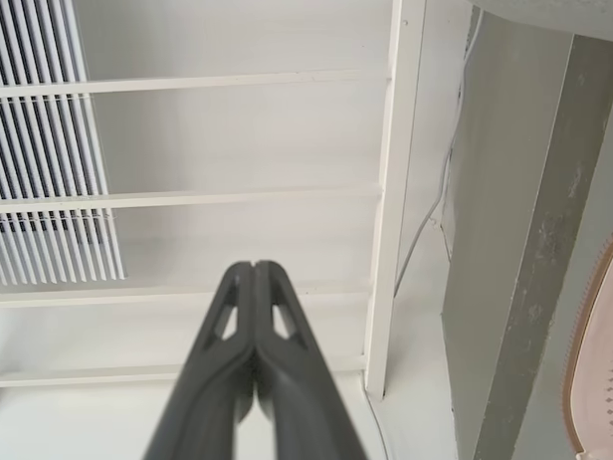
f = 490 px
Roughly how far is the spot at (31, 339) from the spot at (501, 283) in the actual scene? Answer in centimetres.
I'd say 94.8 cm.
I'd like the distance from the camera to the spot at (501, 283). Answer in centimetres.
It's 85.7 cm away.
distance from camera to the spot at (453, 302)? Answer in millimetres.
Estimated at 1066 mm.
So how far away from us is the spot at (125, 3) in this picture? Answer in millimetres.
Maybe 888 mm.
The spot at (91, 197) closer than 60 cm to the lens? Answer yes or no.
no
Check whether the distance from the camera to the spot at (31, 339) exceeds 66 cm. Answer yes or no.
yes
